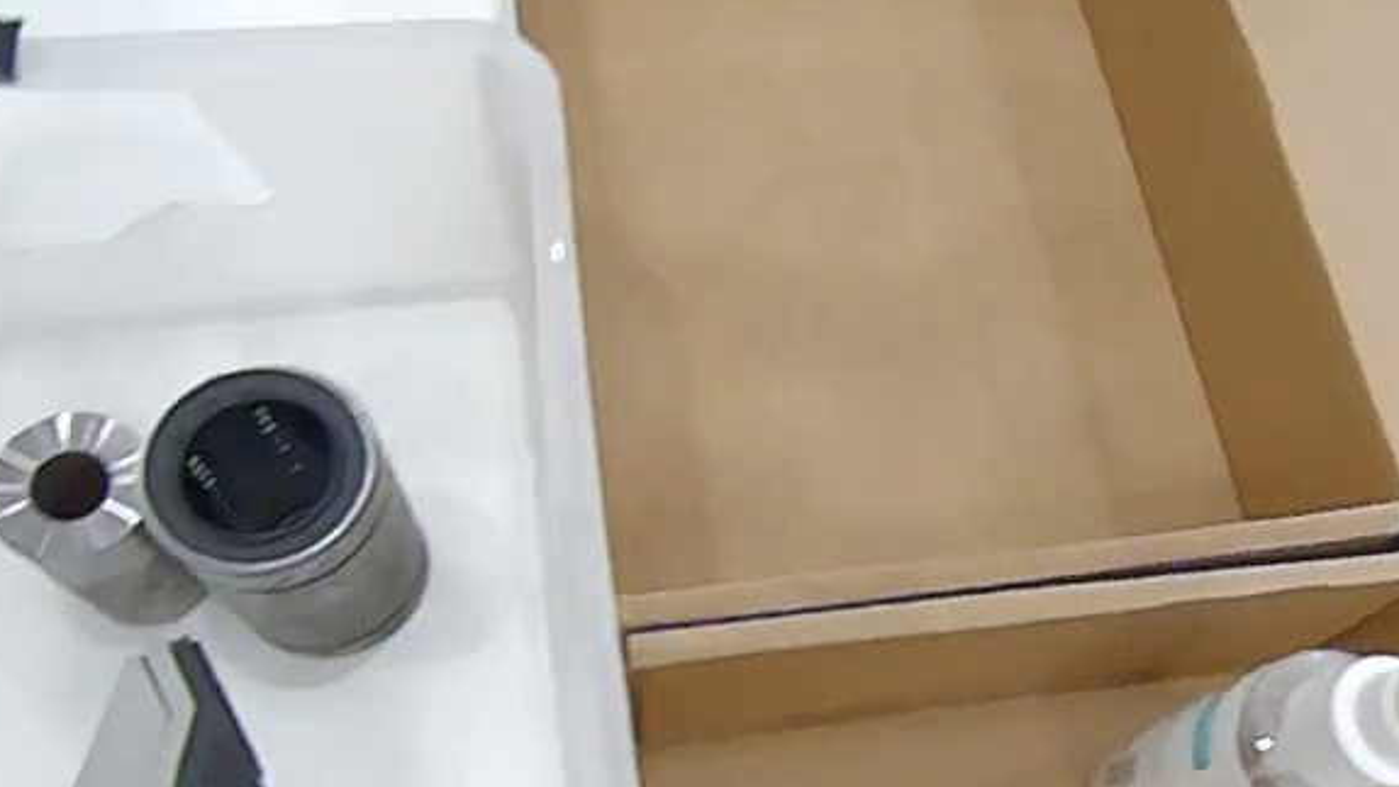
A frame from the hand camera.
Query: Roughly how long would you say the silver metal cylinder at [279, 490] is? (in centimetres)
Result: 7.4 centimetres
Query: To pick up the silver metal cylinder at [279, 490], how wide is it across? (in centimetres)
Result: 4.7 centimetres
